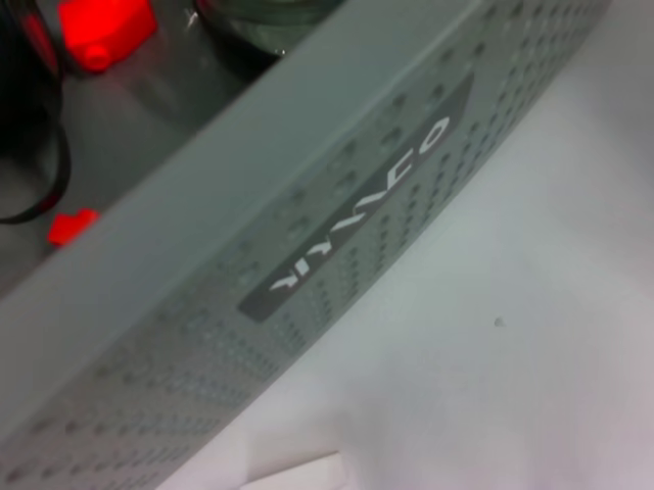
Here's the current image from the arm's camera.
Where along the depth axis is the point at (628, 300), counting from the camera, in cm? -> Approximately 20.7 centimetres
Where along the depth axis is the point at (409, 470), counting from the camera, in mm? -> Approximately 197 millimetres
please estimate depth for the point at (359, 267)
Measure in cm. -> Approximately 15.3 centimetres
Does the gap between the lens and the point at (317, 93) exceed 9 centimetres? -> No
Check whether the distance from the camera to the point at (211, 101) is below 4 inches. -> No
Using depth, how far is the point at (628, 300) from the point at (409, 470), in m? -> Approximately 0.091 metres
